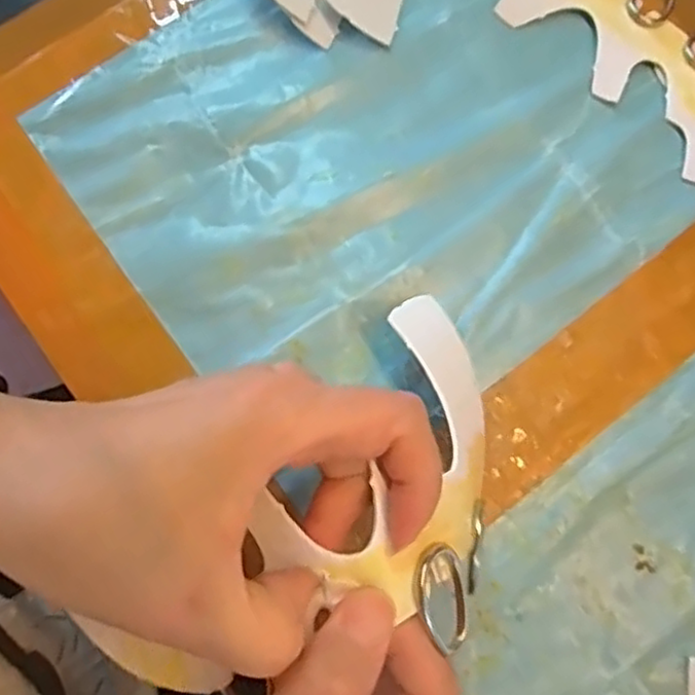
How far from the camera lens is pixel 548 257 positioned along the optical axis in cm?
29.7

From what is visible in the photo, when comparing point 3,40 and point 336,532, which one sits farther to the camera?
point 3,40

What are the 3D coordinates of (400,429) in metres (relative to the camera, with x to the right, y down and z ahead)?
(0.014, 0.022, 0.193)

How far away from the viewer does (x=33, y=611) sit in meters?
0.36

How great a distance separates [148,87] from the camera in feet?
1.00

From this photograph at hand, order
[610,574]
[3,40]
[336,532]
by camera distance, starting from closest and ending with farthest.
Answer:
[336,532] → [610,574] → [3,40]

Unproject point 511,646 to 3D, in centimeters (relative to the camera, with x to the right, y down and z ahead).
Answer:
(6.3, 11.4, 27.6)

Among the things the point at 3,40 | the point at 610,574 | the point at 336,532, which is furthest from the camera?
the point at 3,40

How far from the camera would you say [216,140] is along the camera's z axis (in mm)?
302

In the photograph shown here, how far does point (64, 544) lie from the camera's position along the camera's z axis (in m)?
0.17

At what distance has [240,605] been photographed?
0.18 m

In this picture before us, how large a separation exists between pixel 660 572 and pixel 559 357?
0.09 meters

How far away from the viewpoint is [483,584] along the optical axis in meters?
0.28

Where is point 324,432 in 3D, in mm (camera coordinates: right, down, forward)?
(-6, 23, 191)

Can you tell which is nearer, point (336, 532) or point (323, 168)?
point (336, 532)

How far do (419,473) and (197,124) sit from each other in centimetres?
18.9

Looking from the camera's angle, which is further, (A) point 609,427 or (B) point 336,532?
(A) point 609,427

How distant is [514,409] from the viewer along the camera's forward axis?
28.8 cm

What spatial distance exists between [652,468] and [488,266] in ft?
0.34

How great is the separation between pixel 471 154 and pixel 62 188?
176mm

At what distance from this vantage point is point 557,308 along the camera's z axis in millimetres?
294

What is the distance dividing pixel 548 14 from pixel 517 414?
0.18 metres
